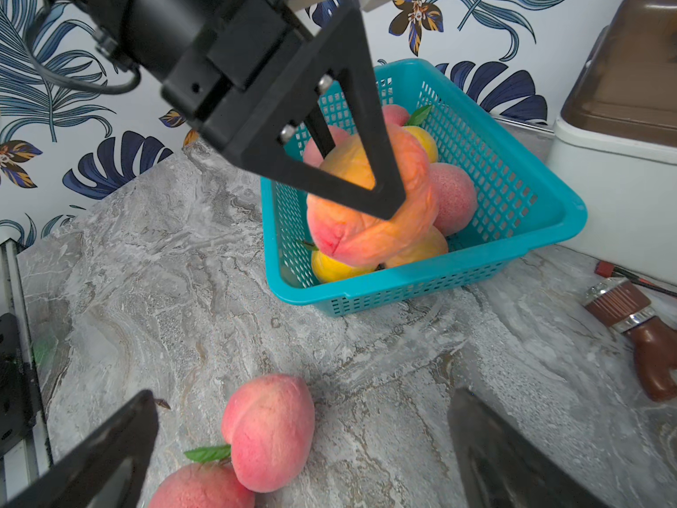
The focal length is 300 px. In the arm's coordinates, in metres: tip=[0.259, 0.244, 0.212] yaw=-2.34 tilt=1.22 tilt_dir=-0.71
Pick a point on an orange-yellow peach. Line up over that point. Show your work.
Orange-yellow peach: at (270, 416)
Where the gripper would land: (351, 485)
Offset right in the image ≈ -0.051 m
Offset up in the image ≈ 0.031 m
Image right, in the arm's axes = (cos(yaw), sin(yaw)) = (cos(-2.34), sin(-2.34)) = (-0.696, -0.718)
Image up, in the arm's axes = (-sin(yaw), cos(yaw)) = (0.718, -0.696)
Move = offset right * image right + offset up * image up = -0.051 * (-0.696, -0.718) + 0.031 * (0.718, -0.696) = (0.058, 0.015) m
New position = tip + move = (0.259, 0.244) + (0.058, 0.015) = (0.317, 0.259) m
Distance to move = sqrt(0.058^2 + 0.015^2) = 0.060 m
Lined up already (within 0.02 m)? 0.060 >= 0.02, so no
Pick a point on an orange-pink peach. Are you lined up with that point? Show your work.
Orange-pink peach: at (202, 484)
Where the gripper would land: (351, 485)
Offset right in the image ≈ -0.102 m
Offset up in the image ≈ -0.004 m
Image right, in the arm's axes = (cos(yaw), sin(yaw)) = (cos(-2.34), sin(-2.34)) = (-0.696, -0.718)
Image up, in the arm's axes = (-sin(yaw), cos(yaw)) = (0.718, -0.696)
Move = offset right * image right + offset up * image up = -0.102 * (-0.696, -0.718) + (-0.004) * (0.718, -0.696) = (0.068, 0.076) m
New position = tip + move = (0.259, 0.244) + (0.068, 0.076) = (0.327, 0.320) m
Distance to move = sqrt(0.068^2 + 0.076^2) = 0.102 m
Lined up (within 0.02 m)? 0.102 >= 0.02, so no
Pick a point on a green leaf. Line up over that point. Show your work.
Green leaf: at (220, 451)
Where the gripper would land: (351, 485)
Offset right in the image ≈ -0.098 m
Offset up in the image ≈ 0.016 m
Image right, in the arm's axes = (cos(yaw), sin(yaw)) = (cos(-2.34), sin(-2.34)) = (-0.696, -0.718)
Image up, in the arm's axes = (-sin(yaw), cos(yaw)) = (0.718, -0.696)
Move = offset right * image right + offset up * image up = -0.098 * (-0.696, -0.718) + 0.016 * (0.718, -0.696) = (0.080, 0.059) m
New position = tip + move = (0.259, 0.244) + (0.080, 0.059) = (0.339, 0.303) m
Distance to move = sqrt(0.080^2 + 0.059^2) = 0.099 m
Lined up already (within 0.02 m)? 0.099 >= 0.02, so no
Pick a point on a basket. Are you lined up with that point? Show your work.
Basket: at (529, 214)
Where the gripper would land: (351, 485)
Offset right in the image ≈ 0.187 m
Offset up in the image ≈ 0.174 m
Image right, in the arm's axes = (cos(yaw), sin(yaw)) = (cos(-2.34), sin(-2.34)) = (-0.696, -0.718)
Image up, in the arm's axes = (-sin(yaw), cos(yaw)) = (0.718, -0.696)
Move = offset right * image right + offset up * image up = 0.187 * (-0.696, -0.718) + 0.174 * (0.718, -0.696) = (-0.005, -0.255) m
New position = tip + move = (0.259, 0.244) + (-0.005, -0.255) = (0.254, -0.011) m
Distance to move = sqrt((-0.005)^2 + (-0.255)^2) = 0.255 m
Lined up (within 0.02 m)? 0.255 >= 0.02, so no
